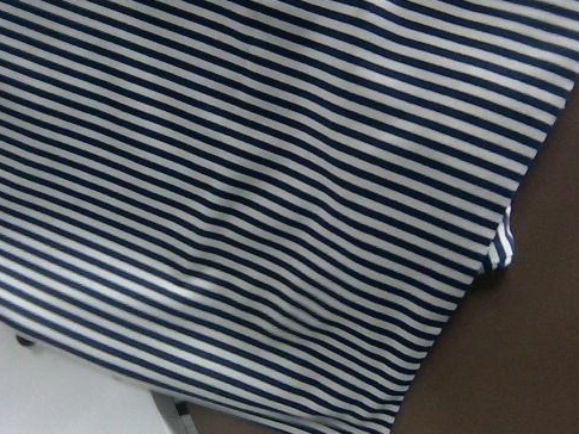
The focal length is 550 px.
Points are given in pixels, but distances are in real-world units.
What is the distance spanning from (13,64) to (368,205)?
169mm

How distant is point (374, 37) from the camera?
0.221m

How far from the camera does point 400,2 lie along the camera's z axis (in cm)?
22.1

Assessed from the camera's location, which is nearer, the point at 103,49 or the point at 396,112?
the point at 396,112

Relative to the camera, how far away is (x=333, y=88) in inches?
8.87

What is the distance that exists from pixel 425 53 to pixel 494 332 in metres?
0.120

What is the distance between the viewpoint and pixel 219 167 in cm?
23.7

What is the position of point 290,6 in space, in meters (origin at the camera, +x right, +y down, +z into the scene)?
(0.001, -0.085, 0.224)

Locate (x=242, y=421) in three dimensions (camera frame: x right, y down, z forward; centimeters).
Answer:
(-2.2, 9.8, 26.4)

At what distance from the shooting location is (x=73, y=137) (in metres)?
0.251

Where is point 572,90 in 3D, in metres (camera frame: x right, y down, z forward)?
(0.109, -0.049, 0.211)

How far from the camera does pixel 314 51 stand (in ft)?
0.741

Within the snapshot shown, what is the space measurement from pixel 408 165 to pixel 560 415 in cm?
12.7

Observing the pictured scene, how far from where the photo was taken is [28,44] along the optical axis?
24.6 cm

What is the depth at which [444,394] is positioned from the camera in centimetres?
24.1

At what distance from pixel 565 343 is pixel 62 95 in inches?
9.49

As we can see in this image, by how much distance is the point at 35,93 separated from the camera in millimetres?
249

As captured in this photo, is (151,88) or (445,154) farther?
(151,88)

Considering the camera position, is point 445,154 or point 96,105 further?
point 96,105

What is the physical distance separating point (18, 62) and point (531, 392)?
10.51 inches

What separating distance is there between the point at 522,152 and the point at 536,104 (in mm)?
18
